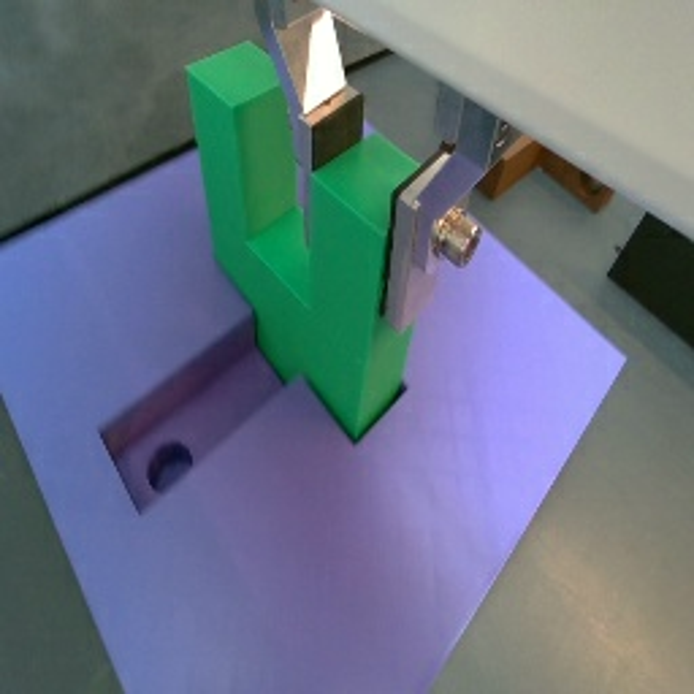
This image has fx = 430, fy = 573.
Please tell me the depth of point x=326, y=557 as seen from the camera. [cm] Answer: 15.3 cm
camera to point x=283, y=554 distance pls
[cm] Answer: 15.2 cm
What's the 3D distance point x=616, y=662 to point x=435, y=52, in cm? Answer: 22.3 cm
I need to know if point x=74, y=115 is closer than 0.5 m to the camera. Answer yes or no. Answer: Yes
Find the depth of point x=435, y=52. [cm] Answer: 7.4 cm
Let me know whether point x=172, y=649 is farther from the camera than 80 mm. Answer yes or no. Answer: Yes
